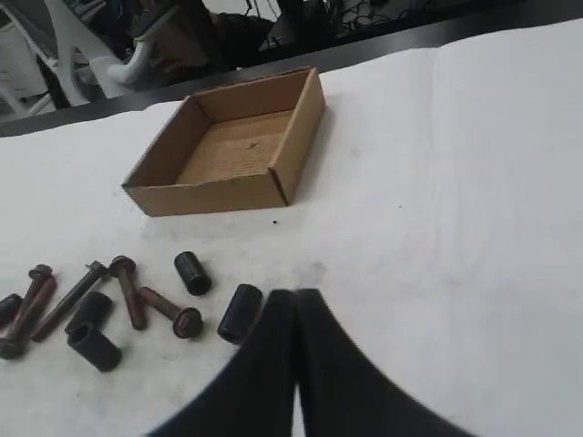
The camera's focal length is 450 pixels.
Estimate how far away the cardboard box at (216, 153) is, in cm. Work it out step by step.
Real size ≈ 17.5 cm
Endpoints: (129, 173), (315, 132)
Apparent size = sqrt((315 - 129)^2 + (173 - 132)^2) = 190 px
Depth = focal length * real size / apparent size = 450 * 17.5 / 190 = 41.4 cm
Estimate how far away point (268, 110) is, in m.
0.49
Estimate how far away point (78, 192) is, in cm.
49.3
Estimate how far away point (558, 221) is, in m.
0.27
